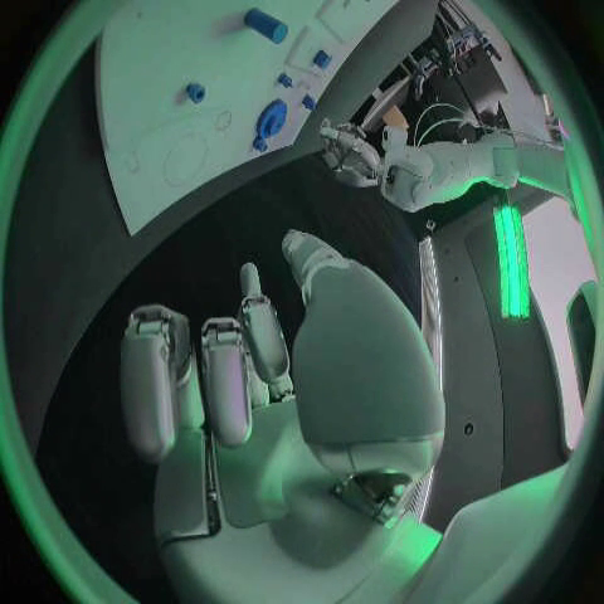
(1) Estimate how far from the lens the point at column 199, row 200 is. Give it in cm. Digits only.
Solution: 26.8
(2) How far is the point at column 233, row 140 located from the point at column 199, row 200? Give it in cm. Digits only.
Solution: 12.0
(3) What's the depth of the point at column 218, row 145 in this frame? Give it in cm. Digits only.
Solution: 18.3
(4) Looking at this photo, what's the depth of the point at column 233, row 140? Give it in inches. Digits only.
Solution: 7.9
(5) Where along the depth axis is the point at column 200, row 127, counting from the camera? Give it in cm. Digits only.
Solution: 13.5
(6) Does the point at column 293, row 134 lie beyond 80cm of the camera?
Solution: No
